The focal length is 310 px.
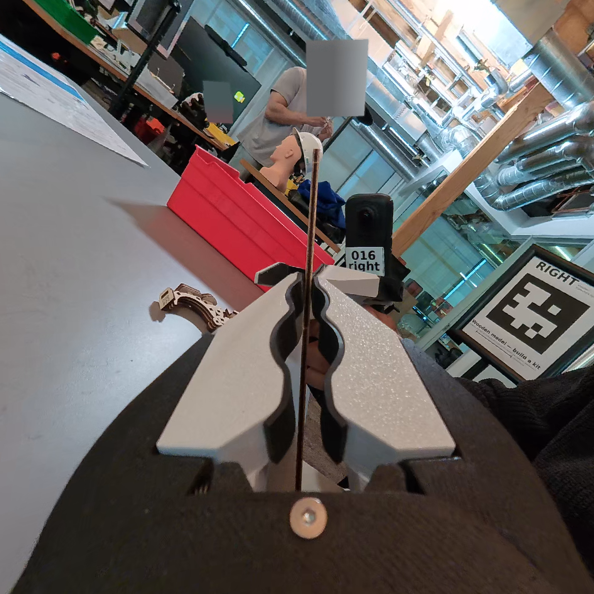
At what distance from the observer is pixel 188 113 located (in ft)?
11.288

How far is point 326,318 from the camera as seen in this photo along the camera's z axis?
10.4 centimetres

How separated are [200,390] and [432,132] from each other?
5299mm

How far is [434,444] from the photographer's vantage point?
63mm

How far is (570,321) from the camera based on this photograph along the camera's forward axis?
69.2 centimetres

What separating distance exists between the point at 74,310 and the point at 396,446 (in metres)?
0.219

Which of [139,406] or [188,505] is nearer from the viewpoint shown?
[188,505]

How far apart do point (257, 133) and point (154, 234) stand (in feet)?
6.900

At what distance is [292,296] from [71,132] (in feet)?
1.725

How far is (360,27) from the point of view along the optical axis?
4.129 metres

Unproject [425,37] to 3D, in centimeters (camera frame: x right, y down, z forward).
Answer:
(150.6, -300.2, 364.1)

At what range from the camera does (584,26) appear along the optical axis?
7.885 ft

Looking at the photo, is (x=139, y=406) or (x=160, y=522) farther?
(x=139, y=406)

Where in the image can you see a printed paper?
[35, 84]

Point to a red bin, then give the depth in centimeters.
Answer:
(232, 212), 48.5 centimeters

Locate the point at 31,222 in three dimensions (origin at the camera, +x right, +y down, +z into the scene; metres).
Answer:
(-0.199, -0.055, 0.248)

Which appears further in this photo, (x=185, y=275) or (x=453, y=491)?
(x=185, y=275)

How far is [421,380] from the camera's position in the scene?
0.255ft

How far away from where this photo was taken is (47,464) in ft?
0.432

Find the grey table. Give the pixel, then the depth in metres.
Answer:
[43, 316], 0.188 metres
